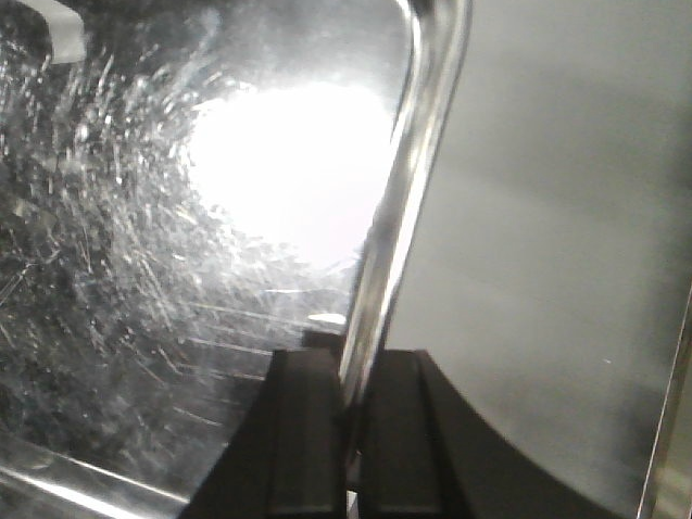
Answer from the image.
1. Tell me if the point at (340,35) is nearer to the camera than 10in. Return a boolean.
True
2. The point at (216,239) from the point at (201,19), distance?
2.4in.
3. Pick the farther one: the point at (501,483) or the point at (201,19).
The point at (201,19).
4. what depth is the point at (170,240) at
6.1in.
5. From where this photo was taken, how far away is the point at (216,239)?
6.1in.
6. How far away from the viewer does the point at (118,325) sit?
6.3in.
